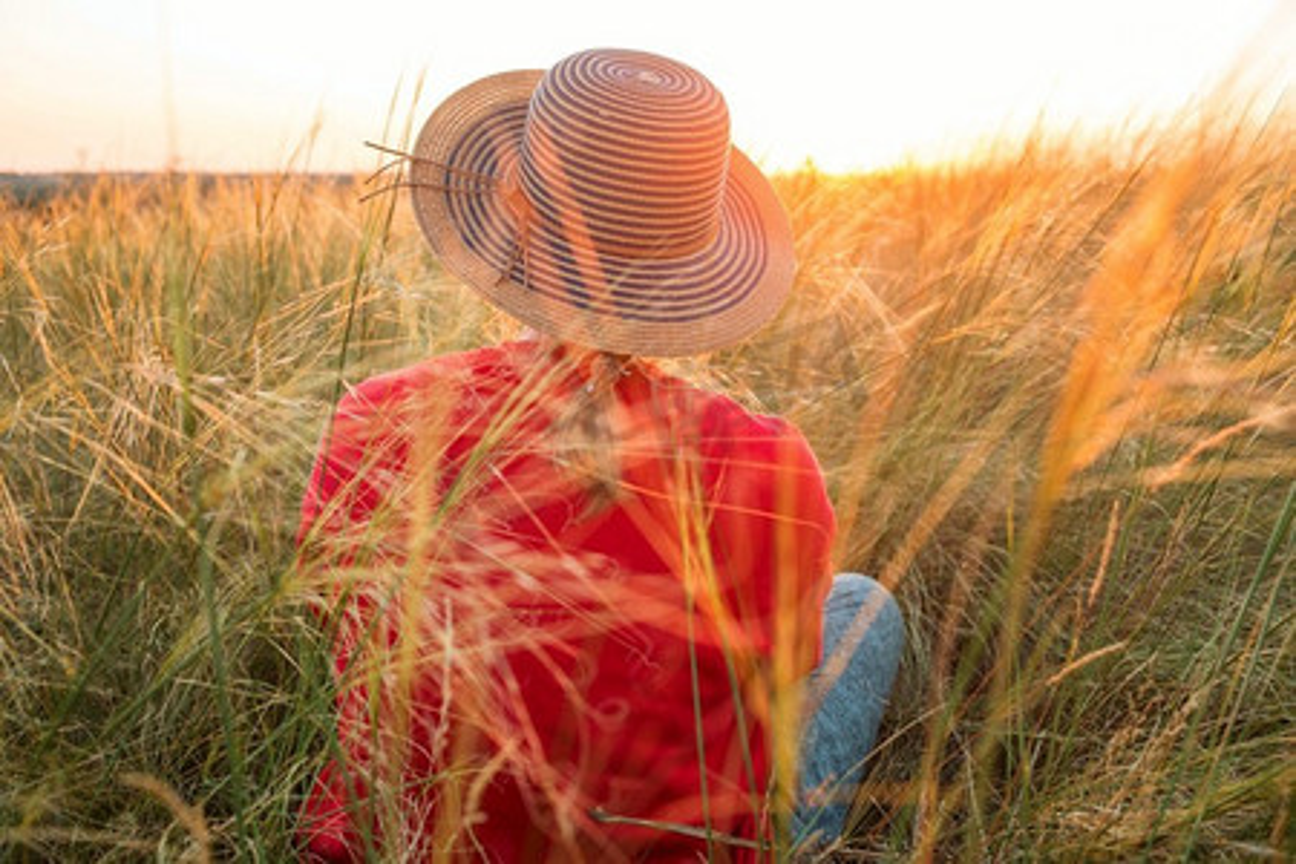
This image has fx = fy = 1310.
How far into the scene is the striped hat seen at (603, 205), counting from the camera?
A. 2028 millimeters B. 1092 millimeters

B

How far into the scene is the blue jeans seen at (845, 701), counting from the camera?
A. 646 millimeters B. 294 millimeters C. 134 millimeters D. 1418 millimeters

D

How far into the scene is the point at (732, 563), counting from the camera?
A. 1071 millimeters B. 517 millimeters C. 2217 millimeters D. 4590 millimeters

A

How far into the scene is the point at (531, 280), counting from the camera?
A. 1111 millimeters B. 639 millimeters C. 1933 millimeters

A

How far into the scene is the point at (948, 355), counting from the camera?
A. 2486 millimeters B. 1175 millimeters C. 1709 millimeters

C

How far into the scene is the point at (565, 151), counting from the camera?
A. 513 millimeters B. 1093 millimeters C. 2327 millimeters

B

